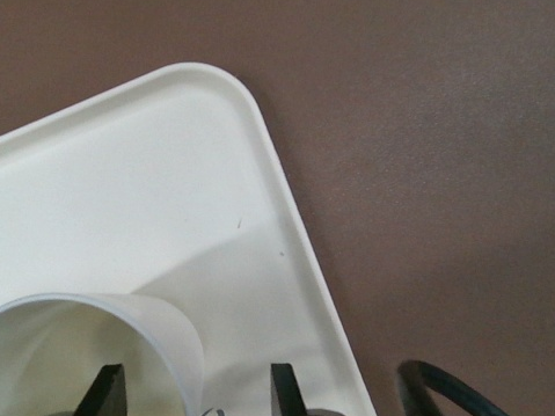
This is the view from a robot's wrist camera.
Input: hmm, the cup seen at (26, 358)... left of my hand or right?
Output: left
